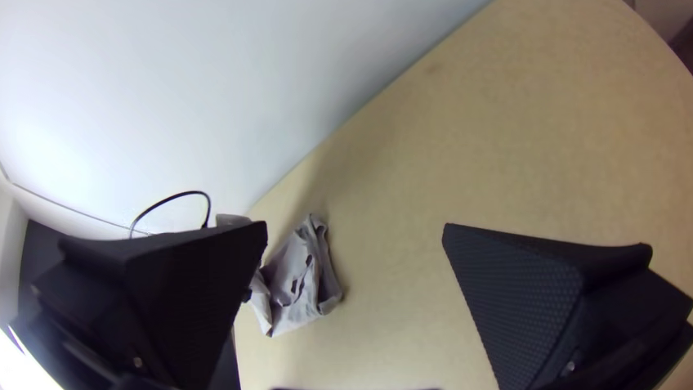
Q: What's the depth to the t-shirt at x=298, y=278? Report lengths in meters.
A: The t-shirt at x=298, y=278 sits about 0.571m away.
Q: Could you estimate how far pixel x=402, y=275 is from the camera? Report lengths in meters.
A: Roughly 0.385m.
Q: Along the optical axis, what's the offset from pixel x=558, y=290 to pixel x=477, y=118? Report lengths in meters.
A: Around 0.289m deeper.
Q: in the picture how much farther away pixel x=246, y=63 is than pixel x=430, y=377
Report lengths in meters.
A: Pixel x=246, y=63 sits 0.130m further back.
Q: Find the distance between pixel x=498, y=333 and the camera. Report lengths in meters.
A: Its depth is about 0.068m.
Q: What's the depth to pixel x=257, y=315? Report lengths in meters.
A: I'd estimate 0.646m.
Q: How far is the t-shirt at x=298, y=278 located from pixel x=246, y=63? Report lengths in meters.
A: It's about 0.435m.
